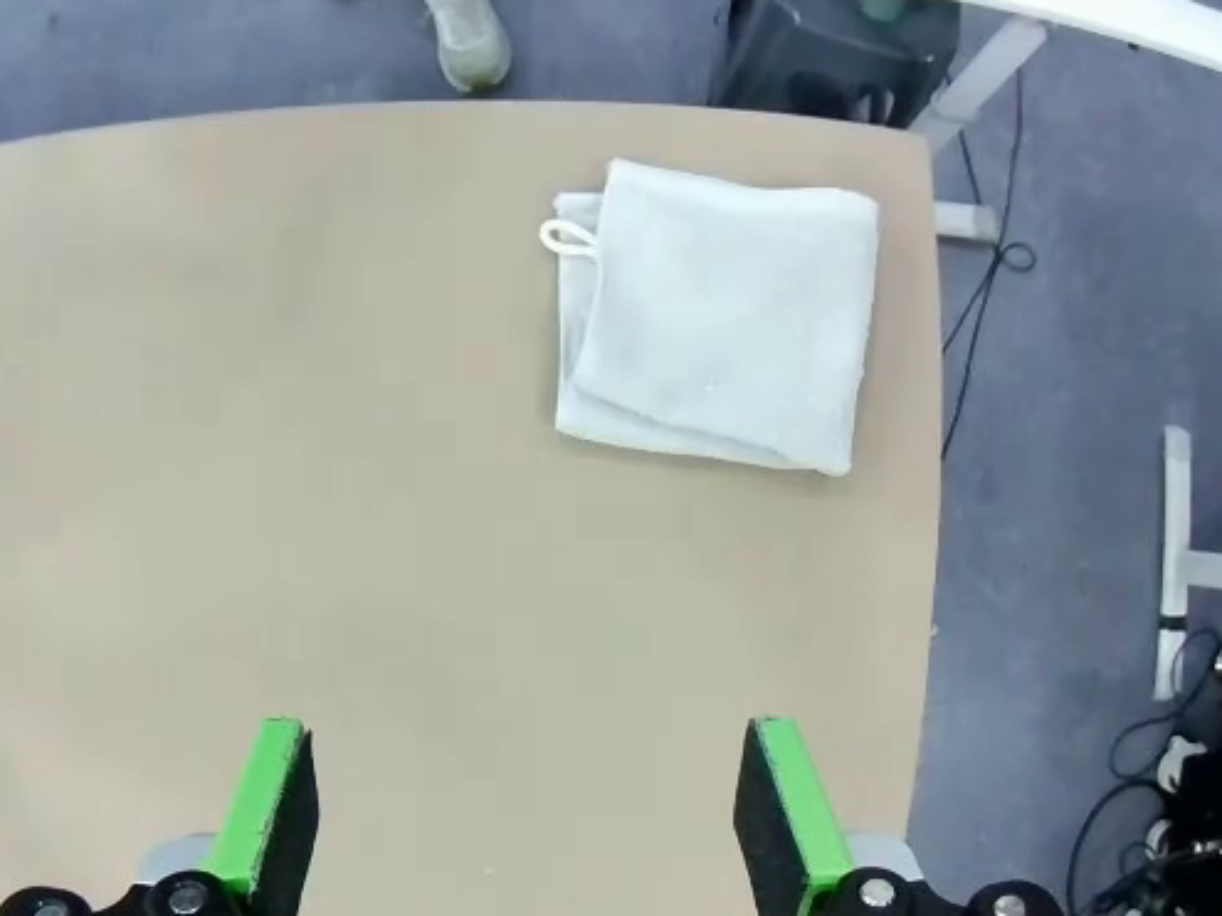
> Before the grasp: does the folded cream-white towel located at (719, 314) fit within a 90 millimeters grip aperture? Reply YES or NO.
NO.
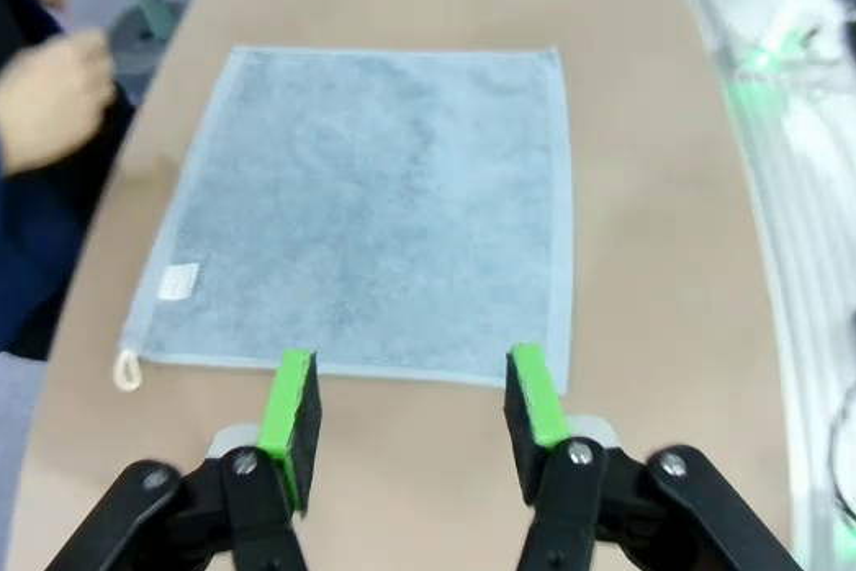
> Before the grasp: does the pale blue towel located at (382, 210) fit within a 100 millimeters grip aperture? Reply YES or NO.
NO.
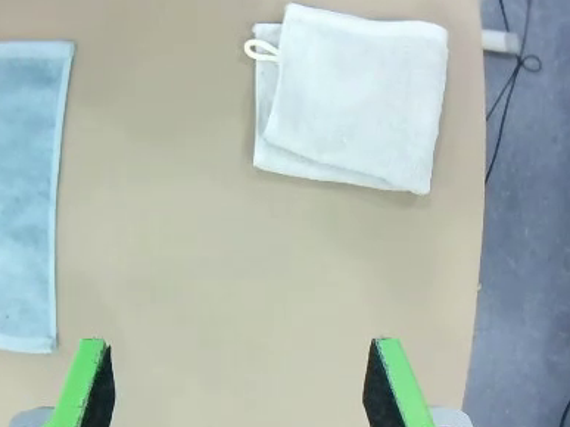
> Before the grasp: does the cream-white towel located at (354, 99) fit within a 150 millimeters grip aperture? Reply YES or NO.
NO.
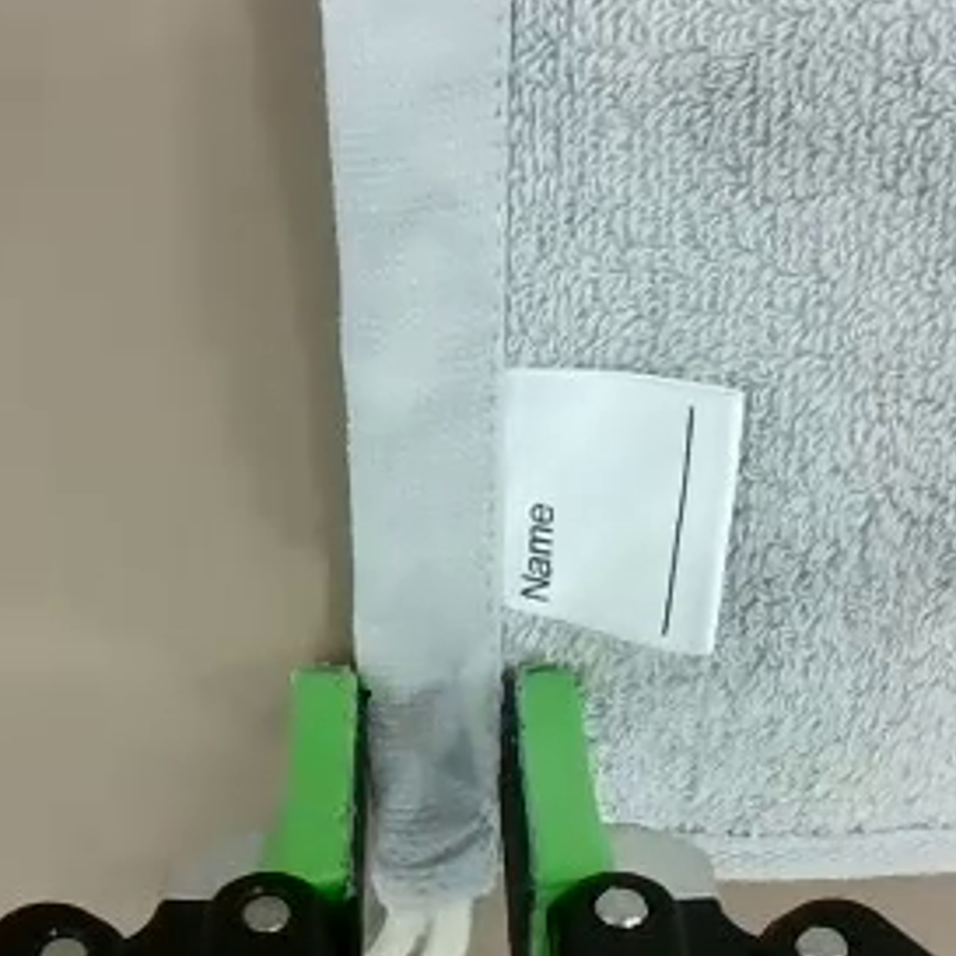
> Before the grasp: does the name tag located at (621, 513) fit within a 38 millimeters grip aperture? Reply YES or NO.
YES.
